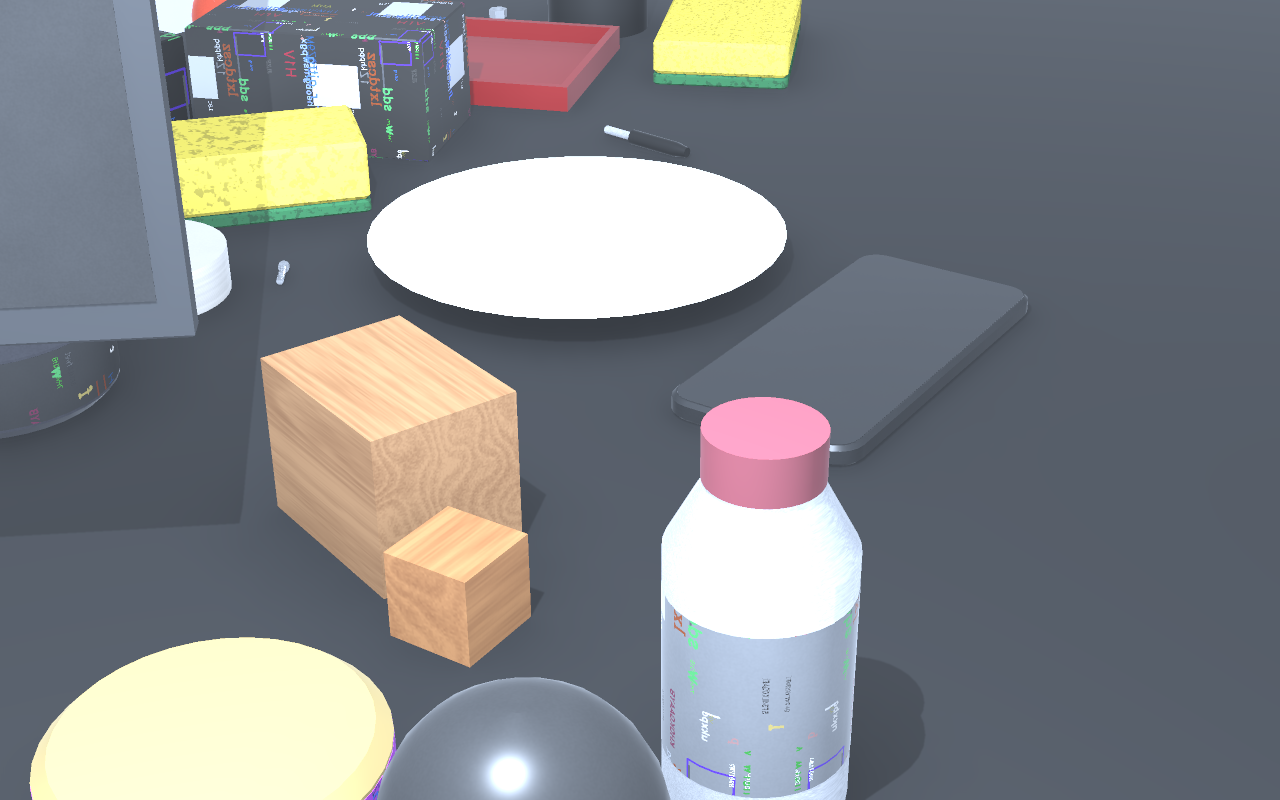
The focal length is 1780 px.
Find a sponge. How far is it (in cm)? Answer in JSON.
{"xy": [272, 166], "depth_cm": 78.4}
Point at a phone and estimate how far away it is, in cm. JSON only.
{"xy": [861, 349], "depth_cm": 66.2}
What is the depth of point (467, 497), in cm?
53.9
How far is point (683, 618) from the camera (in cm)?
41.8
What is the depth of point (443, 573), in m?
0.494
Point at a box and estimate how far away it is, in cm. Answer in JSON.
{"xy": [339, 64], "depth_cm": 84.9}
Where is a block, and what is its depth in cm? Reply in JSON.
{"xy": [458, 585], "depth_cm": 49.2}
